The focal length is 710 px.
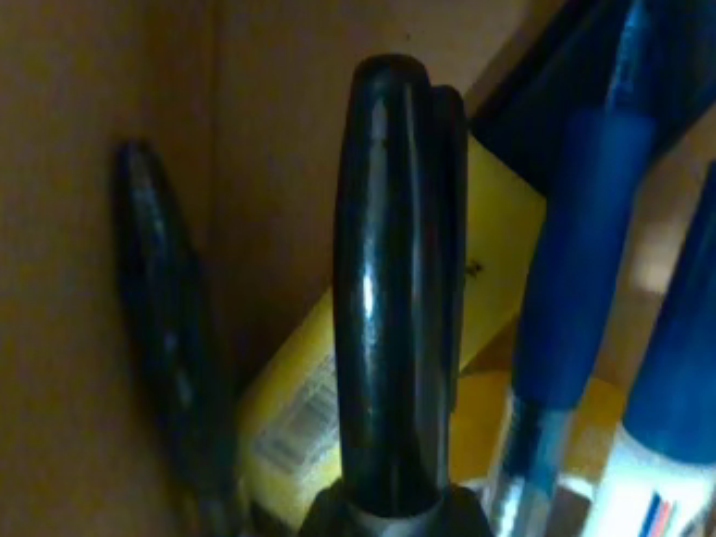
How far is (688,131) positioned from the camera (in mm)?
108

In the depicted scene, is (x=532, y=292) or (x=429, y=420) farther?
(x=532, y=292)

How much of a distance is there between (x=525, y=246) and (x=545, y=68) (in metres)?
0.026

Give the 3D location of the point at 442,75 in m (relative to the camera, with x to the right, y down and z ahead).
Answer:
(0.014, -0.031, 0.113)

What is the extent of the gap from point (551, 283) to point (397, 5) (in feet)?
0.164

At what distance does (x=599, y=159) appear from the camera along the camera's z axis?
9.5 cm

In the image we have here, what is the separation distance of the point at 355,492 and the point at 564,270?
0.144ft

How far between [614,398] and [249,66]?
0.083 m

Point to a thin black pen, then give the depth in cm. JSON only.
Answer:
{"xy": [170, 311], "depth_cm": 10.6}

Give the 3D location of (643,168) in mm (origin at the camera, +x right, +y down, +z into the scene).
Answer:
(41, -14, 98)

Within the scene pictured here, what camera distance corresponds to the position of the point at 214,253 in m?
0.130

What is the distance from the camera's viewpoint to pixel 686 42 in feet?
0.318

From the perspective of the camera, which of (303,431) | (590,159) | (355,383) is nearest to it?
(355,383)

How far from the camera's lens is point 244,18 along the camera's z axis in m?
0.116

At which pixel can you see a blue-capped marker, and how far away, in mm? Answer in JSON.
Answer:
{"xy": [701, 375], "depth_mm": 97}

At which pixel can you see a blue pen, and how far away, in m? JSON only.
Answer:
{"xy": [571, 266], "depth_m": 0.099}

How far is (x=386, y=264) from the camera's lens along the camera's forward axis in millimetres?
71

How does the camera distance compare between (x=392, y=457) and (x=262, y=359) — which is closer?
(x=392, y=457)

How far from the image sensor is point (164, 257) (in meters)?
0.104

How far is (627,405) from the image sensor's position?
10.6cm

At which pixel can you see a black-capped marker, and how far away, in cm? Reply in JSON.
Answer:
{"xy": [390, 266], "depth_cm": 7.1}
